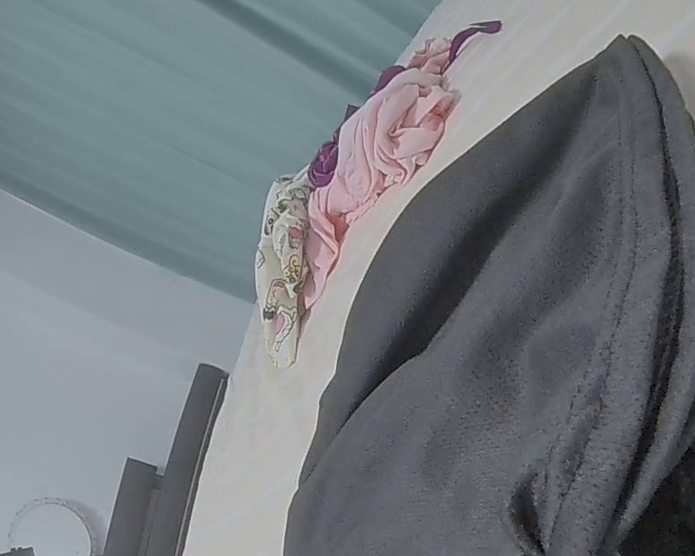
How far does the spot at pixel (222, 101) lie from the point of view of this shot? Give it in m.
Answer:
About 2.01 m.
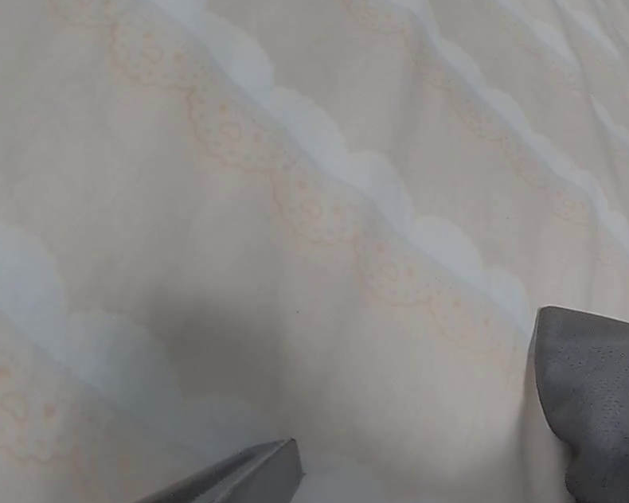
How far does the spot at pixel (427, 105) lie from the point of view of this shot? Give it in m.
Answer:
About 0.14 m.
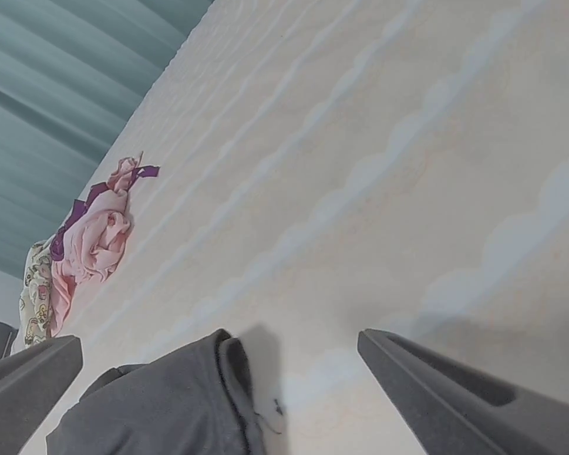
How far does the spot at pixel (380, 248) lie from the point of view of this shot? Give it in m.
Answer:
About 0.14 m.
